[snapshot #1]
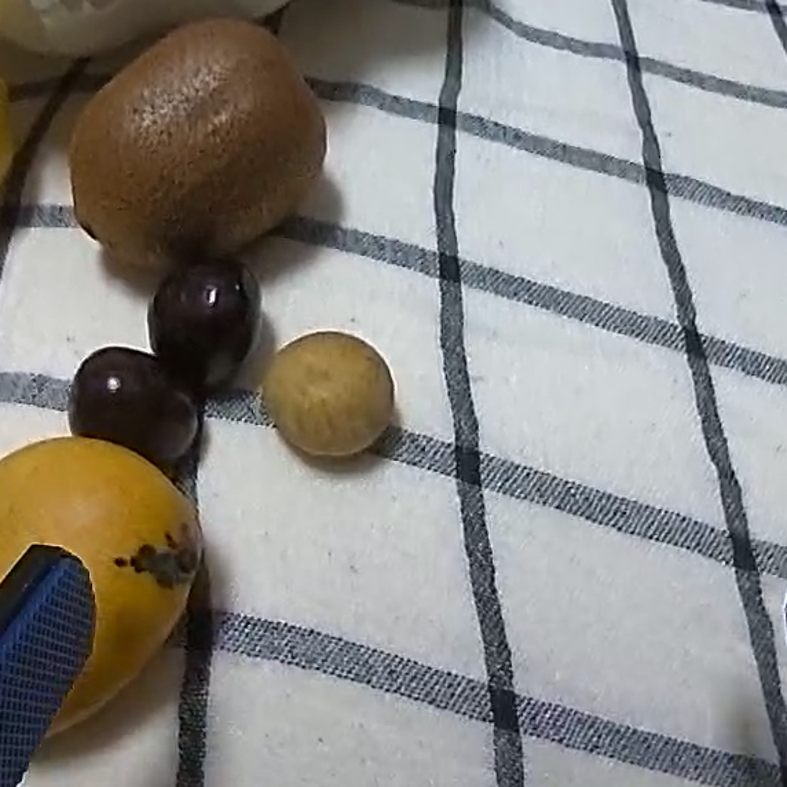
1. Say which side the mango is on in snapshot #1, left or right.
left
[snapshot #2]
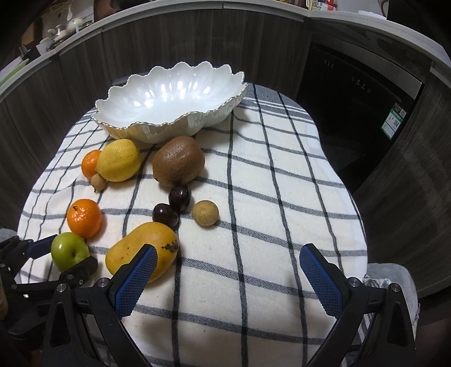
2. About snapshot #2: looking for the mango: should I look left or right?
left
